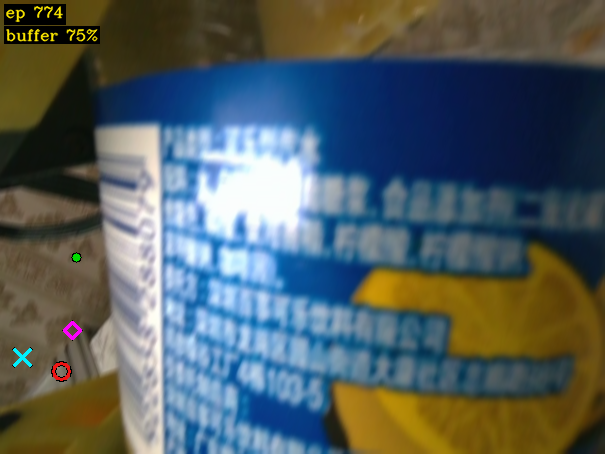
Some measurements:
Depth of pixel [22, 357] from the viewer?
25.5 inches.

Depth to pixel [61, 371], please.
25.2 inches.

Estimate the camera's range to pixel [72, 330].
27.1 inches.

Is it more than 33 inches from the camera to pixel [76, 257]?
Nope.

